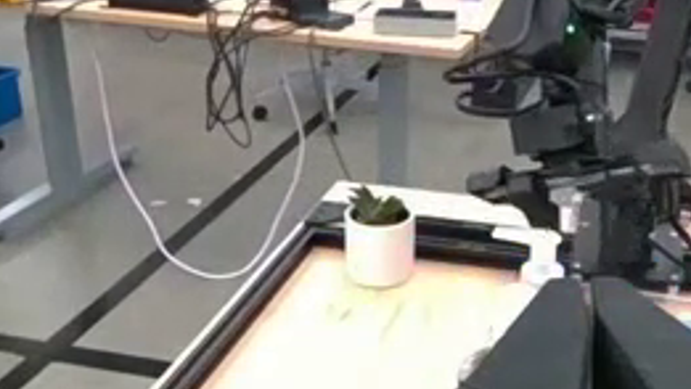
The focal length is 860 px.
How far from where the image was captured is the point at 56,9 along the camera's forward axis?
8.022 ft

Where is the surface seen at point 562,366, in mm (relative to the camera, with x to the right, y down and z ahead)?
(20, 16, 77)

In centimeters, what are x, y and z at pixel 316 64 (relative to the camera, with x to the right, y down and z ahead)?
(-10.3, -53.1, 358.3)

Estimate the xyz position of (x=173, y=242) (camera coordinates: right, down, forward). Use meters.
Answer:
(-0.522, 0.148, 2.859)

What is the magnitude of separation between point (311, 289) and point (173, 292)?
170.2 centimetres

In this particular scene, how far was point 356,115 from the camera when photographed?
3821mm

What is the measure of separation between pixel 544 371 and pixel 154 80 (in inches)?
172.90

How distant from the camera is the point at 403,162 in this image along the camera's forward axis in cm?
277.2

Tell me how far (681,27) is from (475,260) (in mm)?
346

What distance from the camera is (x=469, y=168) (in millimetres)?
3273

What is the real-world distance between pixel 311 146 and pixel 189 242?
83.7 centimetres

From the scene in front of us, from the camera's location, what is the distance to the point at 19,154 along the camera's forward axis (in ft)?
11.547

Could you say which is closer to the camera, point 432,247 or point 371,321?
point 371,321

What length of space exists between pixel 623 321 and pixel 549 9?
596mm

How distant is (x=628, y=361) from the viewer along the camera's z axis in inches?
3.19

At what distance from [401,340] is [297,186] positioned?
7.830 feet

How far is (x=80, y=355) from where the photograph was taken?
2.307 meters

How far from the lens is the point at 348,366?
0.810 meters

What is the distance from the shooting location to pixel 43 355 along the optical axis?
2314mm
